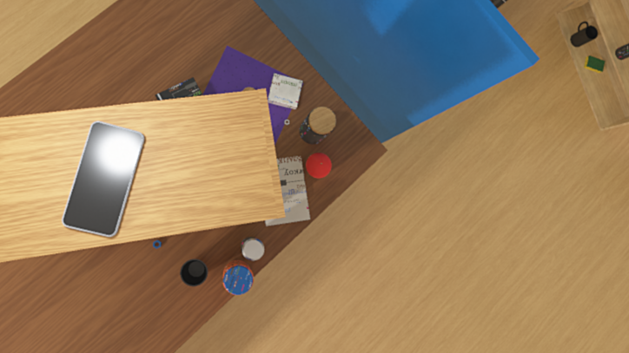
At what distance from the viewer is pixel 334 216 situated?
6.839ft

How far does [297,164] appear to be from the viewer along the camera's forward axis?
1268 mm

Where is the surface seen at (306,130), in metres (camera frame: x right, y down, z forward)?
(-0.022, -0.119, 1.195)

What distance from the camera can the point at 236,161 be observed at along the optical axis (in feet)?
2.181

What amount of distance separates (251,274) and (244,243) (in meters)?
0.076

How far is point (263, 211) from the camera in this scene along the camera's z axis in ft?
2.181

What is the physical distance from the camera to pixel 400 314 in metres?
2.096

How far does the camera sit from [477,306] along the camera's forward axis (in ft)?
7.111

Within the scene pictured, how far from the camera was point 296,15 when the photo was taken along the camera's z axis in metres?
1.499

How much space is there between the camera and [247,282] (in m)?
1.085

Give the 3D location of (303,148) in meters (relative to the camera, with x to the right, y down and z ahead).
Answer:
(-0.031, -0.077, 1.289)

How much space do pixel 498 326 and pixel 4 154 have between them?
214.7cm

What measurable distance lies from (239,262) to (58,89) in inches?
25.38

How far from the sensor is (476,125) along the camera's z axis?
225.8cm

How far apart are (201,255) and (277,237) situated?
0.204 meters

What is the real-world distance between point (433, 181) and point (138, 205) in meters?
1.750

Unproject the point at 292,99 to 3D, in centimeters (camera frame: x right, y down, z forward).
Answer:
(-6.1, -21.1, 126.7)

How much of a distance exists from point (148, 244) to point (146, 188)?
1.986 feet
